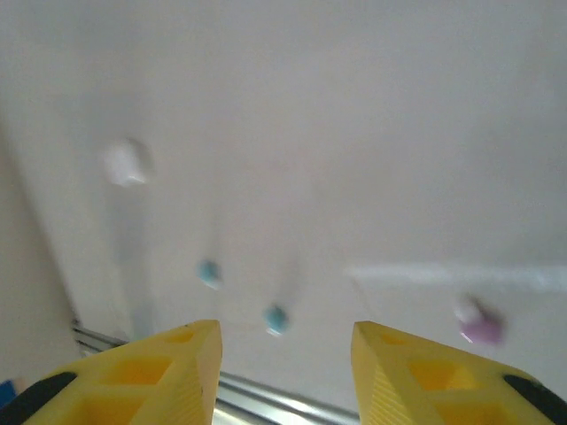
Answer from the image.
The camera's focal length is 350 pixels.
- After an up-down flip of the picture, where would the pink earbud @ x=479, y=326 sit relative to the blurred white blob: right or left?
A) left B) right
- B)
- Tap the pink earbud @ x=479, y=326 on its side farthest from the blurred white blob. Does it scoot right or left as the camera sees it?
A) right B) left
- B)
